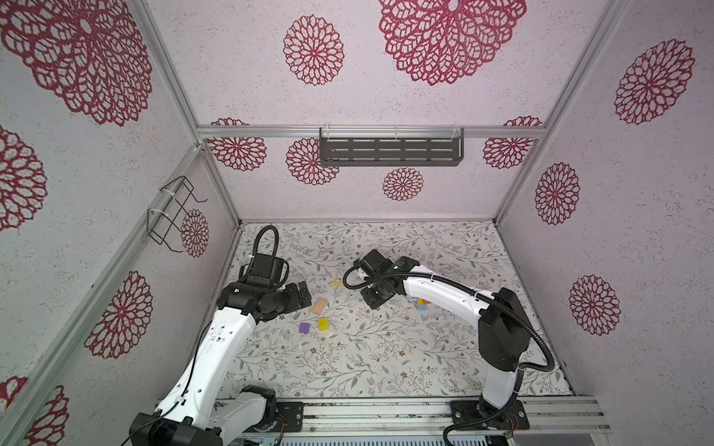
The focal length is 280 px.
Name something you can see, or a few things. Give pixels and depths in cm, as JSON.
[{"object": "yellow-green wood cube", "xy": [324, 325], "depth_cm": 92.4}]
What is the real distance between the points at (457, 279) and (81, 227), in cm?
107.4
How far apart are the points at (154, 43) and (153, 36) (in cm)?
1.6
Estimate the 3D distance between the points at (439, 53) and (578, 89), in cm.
44.1
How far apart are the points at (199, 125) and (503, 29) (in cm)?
96.0
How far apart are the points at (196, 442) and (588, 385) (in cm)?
99.4
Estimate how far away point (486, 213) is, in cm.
125.7
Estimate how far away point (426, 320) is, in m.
0.94
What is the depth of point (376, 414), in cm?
77.1
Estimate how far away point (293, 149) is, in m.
1.02
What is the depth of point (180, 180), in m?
0.84
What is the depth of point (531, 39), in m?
0.76
